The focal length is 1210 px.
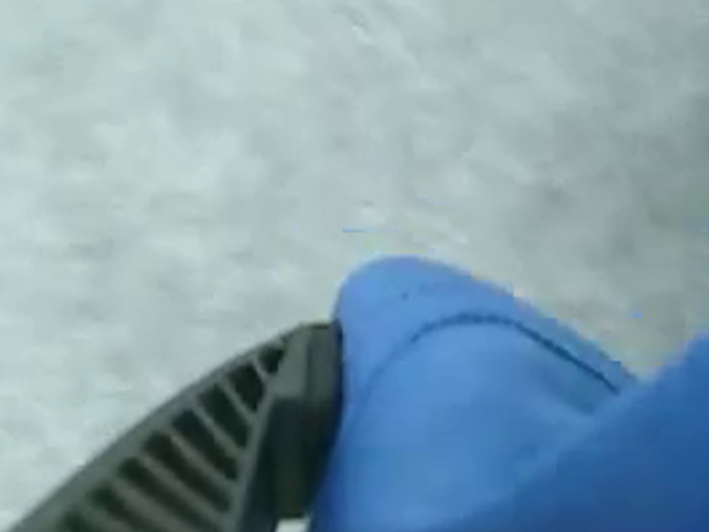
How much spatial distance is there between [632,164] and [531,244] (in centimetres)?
4.1

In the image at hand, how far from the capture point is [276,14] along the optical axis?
43.6 centimetres

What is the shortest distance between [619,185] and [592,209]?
0.012m

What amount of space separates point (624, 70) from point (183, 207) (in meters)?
0.157

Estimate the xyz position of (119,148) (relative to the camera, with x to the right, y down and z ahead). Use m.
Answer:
(-0.084, -0.042, 0.435)

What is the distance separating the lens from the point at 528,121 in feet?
1.286

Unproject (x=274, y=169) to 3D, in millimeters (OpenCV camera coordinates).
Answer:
(-28, -33, 414)

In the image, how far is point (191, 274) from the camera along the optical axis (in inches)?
16.14

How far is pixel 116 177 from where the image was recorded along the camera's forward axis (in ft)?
1.414

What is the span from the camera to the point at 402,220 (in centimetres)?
39.3

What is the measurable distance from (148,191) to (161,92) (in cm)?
3.9

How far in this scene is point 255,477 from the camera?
112mm

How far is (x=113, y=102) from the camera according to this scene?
0.443 metres

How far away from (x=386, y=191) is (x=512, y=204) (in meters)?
0.043

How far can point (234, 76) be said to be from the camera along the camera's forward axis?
0.432 m

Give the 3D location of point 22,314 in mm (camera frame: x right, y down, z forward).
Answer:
(-113, 16, 423)

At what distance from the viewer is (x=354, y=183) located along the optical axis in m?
0.403
